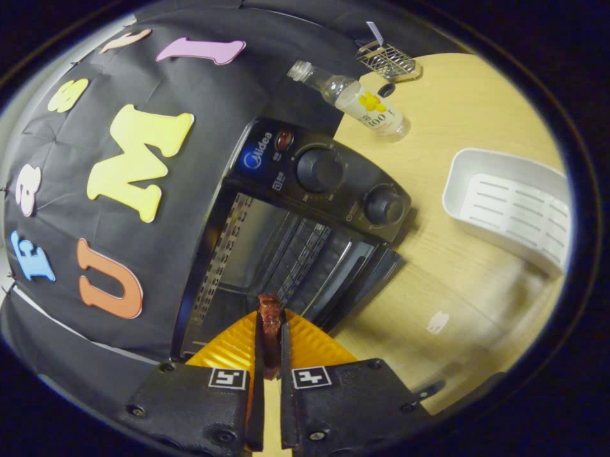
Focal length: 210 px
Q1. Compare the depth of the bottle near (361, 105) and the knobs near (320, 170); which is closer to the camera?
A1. The knobs.

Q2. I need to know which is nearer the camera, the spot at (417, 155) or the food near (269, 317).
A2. The food near (269, 317).

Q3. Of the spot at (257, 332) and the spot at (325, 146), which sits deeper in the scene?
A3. The spot at (325, 146).

